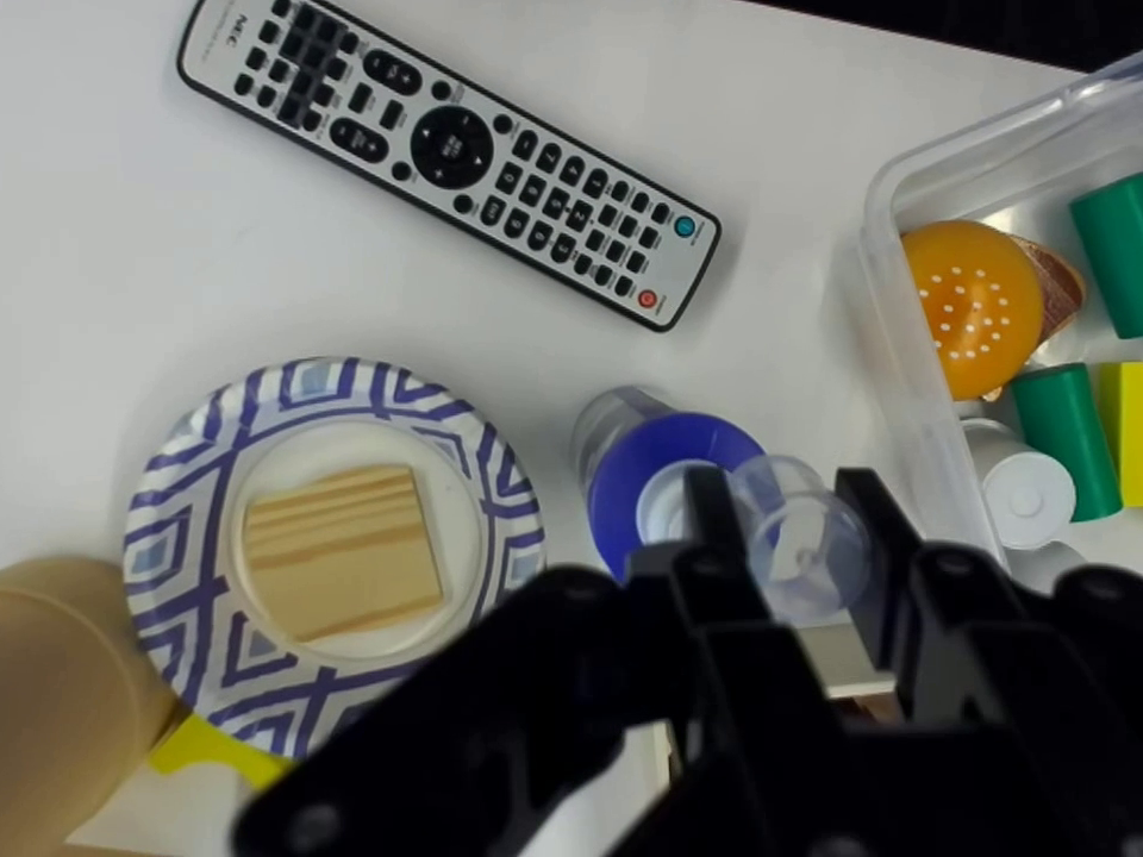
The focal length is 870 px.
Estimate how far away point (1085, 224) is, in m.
0.366
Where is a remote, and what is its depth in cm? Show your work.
Position in the image: (281, 57)
Opposite edges: (416, 204), (478, 86)
Span in pixels = √((478 - 416)² + (204 - 86)²) = 133 px
Real span ≈ 5.0 cm
Distance = focal length × real span / span in pixels = 870 × 5.0 / 133 = 32.7 cm
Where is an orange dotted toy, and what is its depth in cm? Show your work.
Position in the image: (969, 263)
Opposite edges: (956, 222), (1009, 380)
Span in pixels = √((1009 - 956)² + (380 - 222)²) = 167 px
Real span ≈ 6.7 cm
Distance = focal length × real span / span in pixels = 870 × 6.7 / 167 = 34.9 cm
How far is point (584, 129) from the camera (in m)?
0.353
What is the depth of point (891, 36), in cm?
36.2
